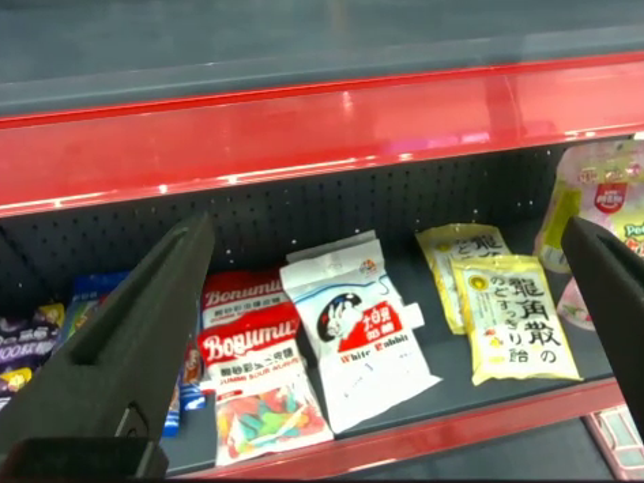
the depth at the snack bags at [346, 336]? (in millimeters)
I'd say 547 mm.
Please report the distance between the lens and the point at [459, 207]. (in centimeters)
70.0 cm.
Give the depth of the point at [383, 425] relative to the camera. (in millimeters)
The depth is 509 mm.
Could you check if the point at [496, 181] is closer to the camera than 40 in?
yes
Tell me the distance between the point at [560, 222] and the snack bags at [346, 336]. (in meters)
About 0.322 m apart.
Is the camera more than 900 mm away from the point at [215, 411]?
no
